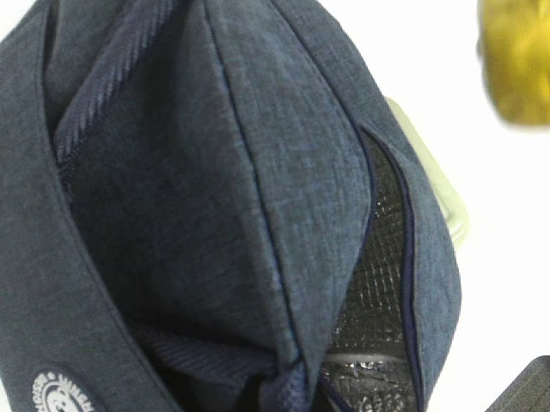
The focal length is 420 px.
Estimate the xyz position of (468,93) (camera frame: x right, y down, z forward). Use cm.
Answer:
(18.7, -9.5, 41.0)

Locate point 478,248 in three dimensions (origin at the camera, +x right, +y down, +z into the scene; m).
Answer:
(0.183, 0.051, 0.383)

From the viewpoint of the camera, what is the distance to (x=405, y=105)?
15.01 inches

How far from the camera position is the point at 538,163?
1.401 ft

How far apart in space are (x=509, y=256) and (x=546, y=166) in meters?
0.109

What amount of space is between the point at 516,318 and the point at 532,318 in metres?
0.020

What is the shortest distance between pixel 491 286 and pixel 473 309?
0.099 feet

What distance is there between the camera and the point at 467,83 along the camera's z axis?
412mm

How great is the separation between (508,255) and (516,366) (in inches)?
3.83

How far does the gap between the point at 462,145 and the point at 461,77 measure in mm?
69

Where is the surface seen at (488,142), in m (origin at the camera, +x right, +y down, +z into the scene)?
(0.205, -0.047, 0.409)

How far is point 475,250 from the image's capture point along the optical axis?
1.251 feet

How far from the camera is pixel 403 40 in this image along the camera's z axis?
0.393 m

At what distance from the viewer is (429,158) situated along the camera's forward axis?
0.379m

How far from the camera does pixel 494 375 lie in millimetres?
365

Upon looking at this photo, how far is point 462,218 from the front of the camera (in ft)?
1.241

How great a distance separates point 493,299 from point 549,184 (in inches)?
5.48

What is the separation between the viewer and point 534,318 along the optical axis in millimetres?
391
